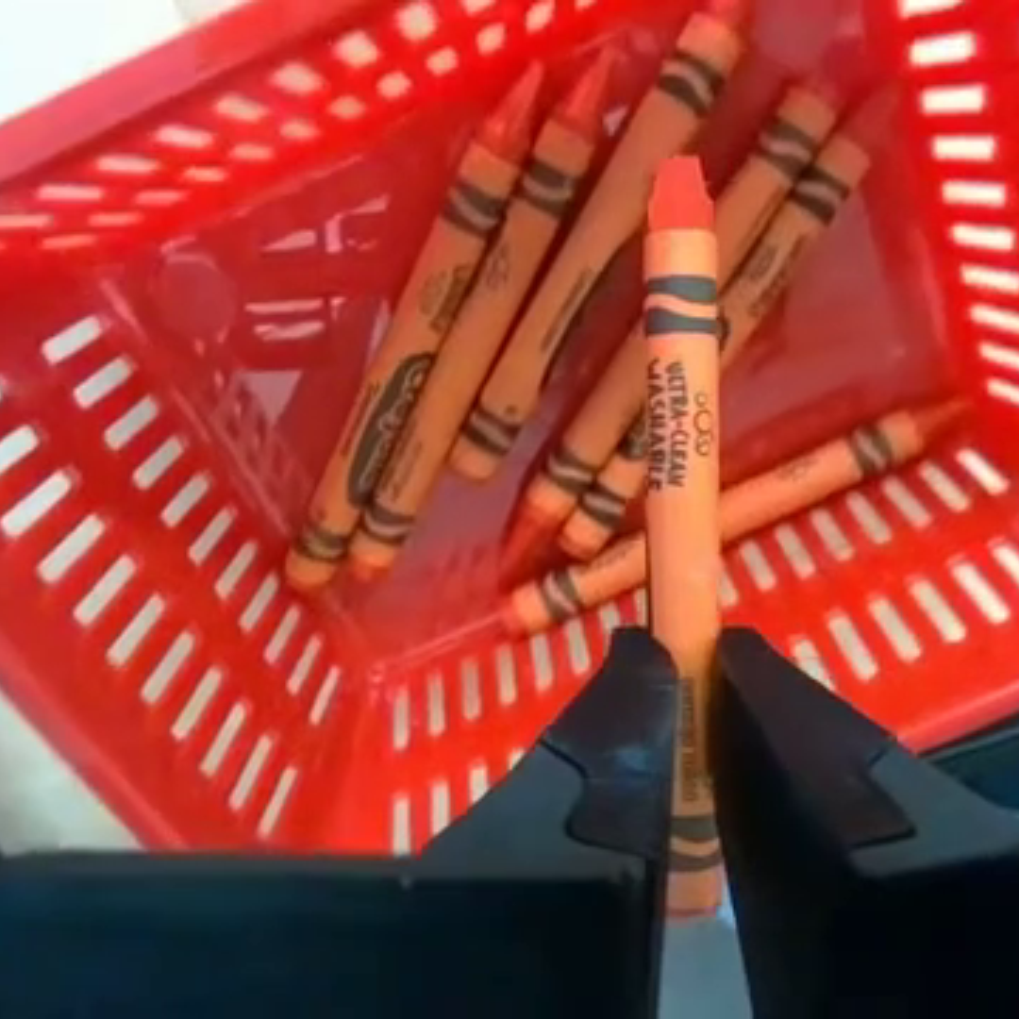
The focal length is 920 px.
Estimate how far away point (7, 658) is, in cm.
10.8
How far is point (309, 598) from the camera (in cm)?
16.9
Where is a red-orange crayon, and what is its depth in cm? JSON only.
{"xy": [556, 171], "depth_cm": 14.0}
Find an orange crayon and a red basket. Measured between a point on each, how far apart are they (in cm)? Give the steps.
Orange crayon: at (437, 287), depth ≈ 14.4 cm
Red basket: at (41, 352), depth ≈ 12.5 cm
Difference in the image plane ≈ 5.3 cm
Depth difference = 14.4 - 12.5 = 1.9 cm
Total distance = sqrt(difference in the image plane^2 + depth difference^2) = sqrt(5.3^2 + 1.9^2) = 5.6 cm
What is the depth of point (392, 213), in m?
0.14
